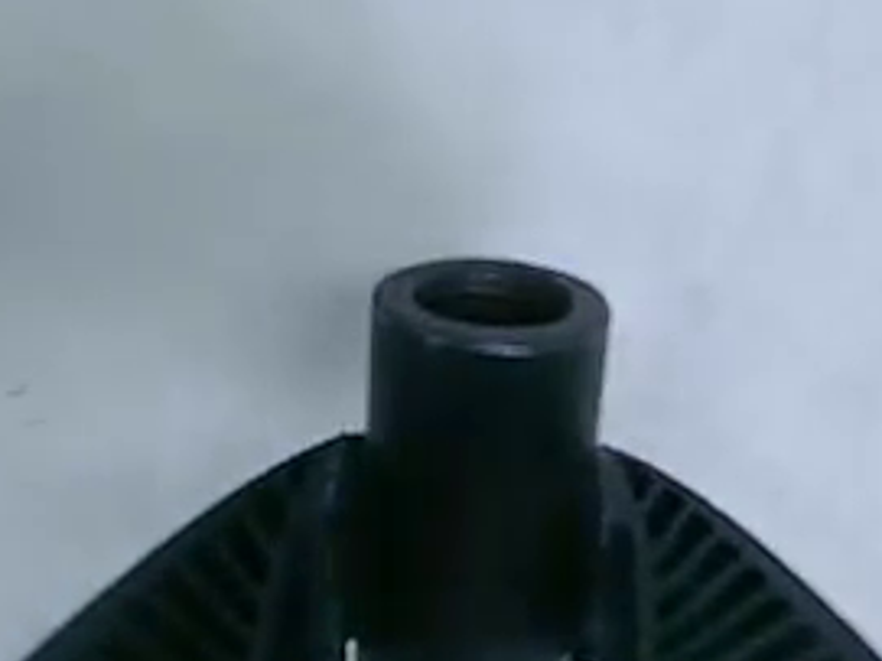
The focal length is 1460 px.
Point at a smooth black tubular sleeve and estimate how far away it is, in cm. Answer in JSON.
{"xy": [489, 366], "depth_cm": 11.0}
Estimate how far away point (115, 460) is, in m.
0.153
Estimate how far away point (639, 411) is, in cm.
14.7
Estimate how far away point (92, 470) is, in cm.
15.4
